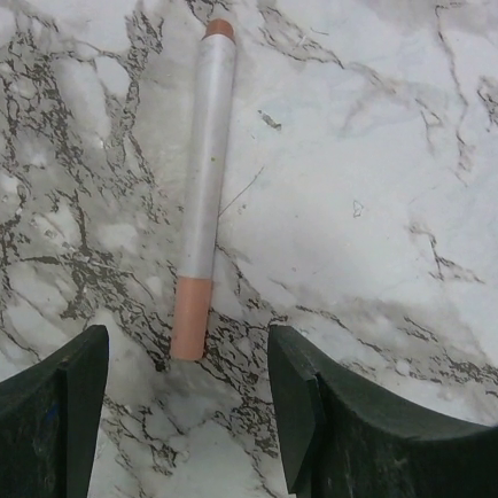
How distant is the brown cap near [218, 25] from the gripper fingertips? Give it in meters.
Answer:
about 0.110 m
